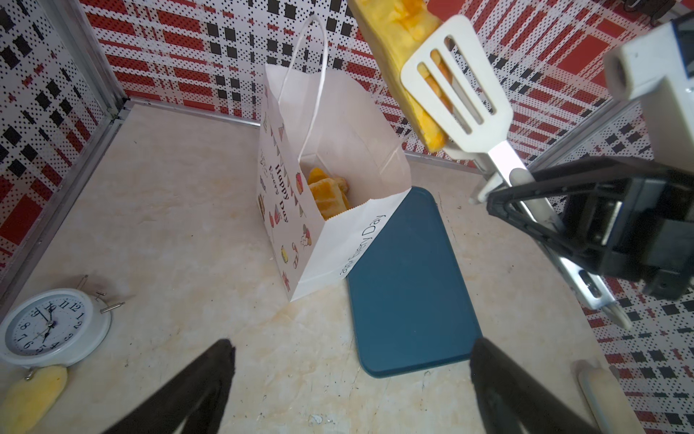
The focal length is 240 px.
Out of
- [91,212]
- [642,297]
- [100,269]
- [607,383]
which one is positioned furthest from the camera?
[642,297]

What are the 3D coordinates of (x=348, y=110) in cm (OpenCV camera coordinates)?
(-0.6, -14.3, 35.8)

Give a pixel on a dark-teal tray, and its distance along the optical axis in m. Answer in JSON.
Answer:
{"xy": [409, 293], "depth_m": 0.500}

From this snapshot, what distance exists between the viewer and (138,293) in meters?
0.371

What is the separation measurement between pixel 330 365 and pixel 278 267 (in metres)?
0.178

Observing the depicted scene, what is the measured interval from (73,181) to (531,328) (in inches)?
37.90

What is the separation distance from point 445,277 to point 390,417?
0.274m

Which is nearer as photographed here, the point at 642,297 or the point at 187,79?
the point at 187,79

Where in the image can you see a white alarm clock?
(49, 327)

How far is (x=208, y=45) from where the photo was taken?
49.3 centimetres

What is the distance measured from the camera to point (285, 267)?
15.29 inches

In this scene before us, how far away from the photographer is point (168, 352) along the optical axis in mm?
349

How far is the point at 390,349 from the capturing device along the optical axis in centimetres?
43.8

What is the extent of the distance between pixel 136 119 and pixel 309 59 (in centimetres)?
38.6

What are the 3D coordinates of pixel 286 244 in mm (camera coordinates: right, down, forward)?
(-94, 40, 347)

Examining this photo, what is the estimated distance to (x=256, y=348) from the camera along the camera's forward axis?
383 mm

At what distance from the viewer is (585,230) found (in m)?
0.163

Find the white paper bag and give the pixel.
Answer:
(330,240)

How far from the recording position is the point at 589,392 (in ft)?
1.632
